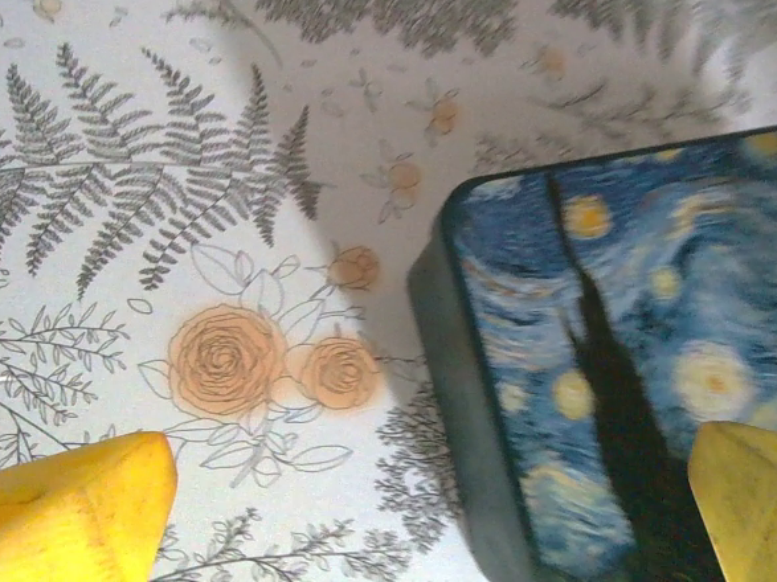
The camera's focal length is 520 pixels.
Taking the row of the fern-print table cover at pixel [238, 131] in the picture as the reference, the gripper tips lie below it.
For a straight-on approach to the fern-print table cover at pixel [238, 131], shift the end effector 7.6 cm to the left and 3.0 cm up.
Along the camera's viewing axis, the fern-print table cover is 20.7 cm out.
